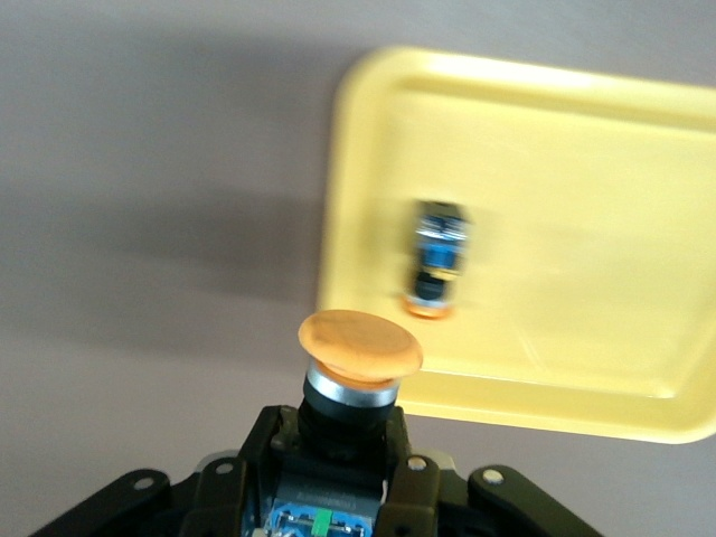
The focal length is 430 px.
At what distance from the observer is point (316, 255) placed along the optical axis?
316mm

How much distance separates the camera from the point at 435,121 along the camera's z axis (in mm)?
269

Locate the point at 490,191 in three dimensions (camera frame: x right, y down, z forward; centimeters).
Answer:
(8.7, -5.2, 28.8)

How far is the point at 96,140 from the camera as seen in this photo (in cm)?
28.3

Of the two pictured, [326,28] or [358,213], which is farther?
[358,213]

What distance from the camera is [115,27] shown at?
0.252m

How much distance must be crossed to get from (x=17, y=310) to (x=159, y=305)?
0.121 metres

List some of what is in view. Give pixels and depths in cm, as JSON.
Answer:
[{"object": "yellow tray", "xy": [582, 168], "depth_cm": 27.8}, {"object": "orange-yellow cap", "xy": [359, 350], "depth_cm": 12.7}]

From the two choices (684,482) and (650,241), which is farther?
(684,482)

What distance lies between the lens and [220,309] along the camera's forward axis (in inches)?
13.45

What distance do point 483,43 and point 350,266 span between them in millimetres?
159

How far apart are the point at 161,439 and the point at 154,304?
156 millimetres

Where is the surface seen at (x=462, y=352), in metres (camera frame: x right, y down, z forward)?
(0.083, 0.067, 0.353)

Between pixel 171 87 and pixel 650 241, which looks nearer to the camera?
pixel 171 87

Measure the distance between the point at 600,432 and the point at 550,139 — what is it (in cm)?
24.2

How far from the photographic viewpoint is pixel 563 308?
329mm

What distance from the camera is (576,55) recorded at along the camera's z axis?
0.249 meters

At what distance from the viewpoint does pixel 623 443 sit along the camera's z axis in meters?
0.393
